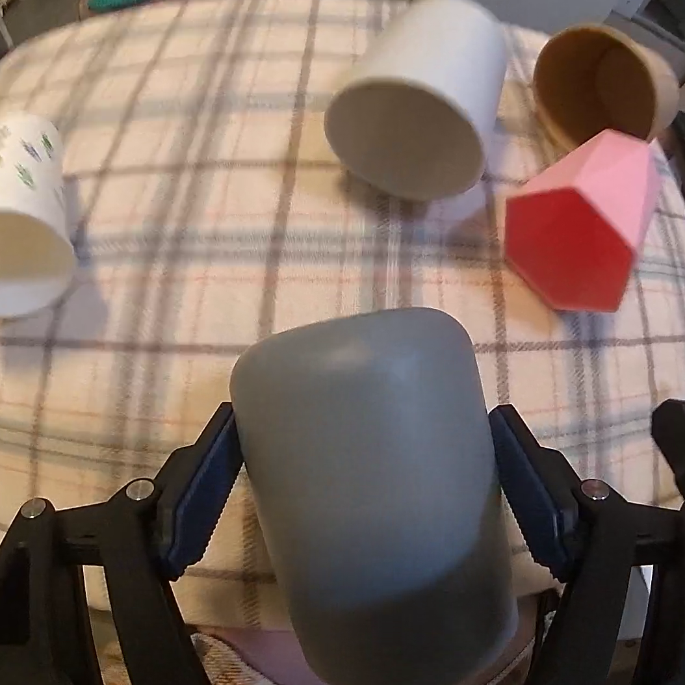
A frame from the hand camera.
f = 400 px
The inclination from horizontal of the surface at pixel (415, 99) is 87 deg.
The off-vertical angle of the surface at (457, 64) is 76 deg.
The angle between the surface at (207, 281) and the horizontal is 0 deg.
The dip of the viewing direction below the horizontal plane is 76 deg.
